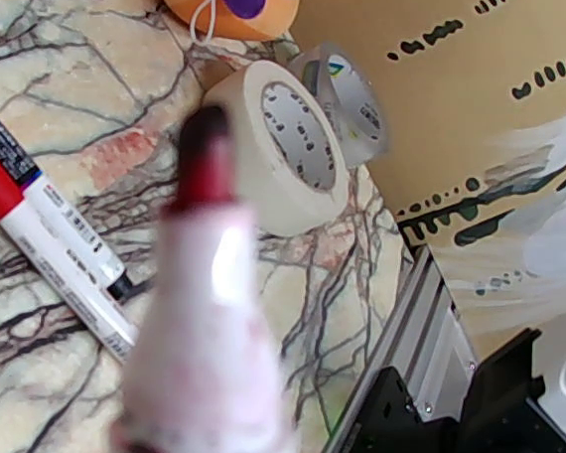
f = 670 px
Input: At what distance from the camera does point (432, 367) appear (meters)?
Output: The z-distance from the camera to point (432, 367) is 0.577 meters.
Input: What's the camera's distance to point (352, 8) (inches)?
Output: Point (352, 8) sits 24.5 inches from the camera.
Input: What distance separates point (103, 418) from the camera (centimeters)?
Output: The estimated depth of point (103, 418) from the camera is 26.2 centimeters.
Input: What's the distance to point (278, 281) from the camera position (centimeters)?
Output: The estimated depth of point (278, 281) from the camera is 41.4 centimeters.
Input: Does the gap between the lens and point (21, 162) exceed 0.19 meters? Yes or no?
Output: yes
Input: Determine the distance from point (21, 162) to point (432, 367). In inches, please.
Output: Between point (21, 162) and point (432, 367), the distance is 16.9 inches.
